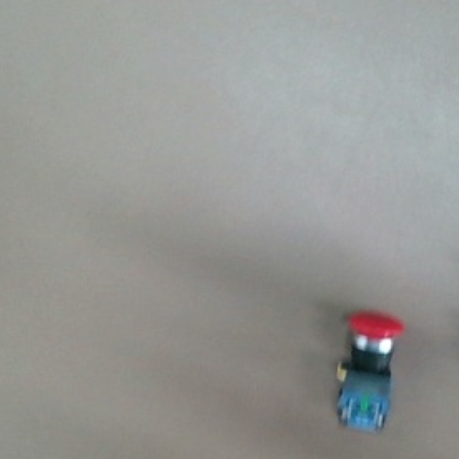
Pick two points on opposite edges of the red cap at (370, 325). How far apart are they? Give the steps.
True size: about 3.8 cm
Edge pixels: (351, 325), (403, 325)
Apparent size = 403 - 351 = 52 px
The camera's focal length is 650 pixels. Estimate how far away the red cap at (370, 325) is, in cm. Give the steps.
Distance = focal length * true size / apparent size = 650 * 3.8 / 52 = 47.5 cm
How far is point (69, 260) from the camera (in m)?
0.482
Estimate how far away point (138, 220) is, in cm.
47.1
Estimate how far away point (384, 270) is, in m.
0.461
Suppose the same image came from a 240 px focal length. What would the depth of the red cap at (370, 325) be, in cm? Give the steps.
Distance = focal length * true size / apparent size = 240 * 3.8 / 52 = 17.5 cm
